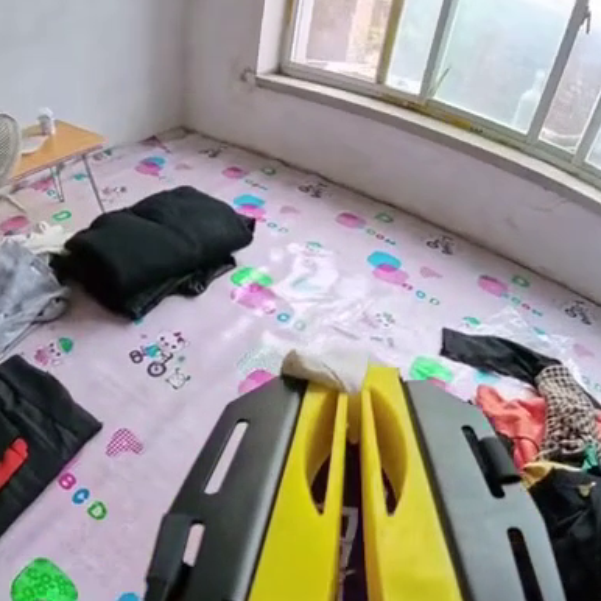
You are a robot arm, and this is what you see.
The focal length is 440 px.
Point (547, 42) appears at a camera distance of 1.479 m.
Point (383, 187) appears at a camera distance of 2.035 m.
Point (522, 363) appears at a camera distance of 1.266 m.
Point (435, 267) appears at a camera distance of 1.691 m.
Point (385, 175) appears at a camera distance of 1.997 m.
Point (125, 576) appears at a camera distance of 0.689 m.
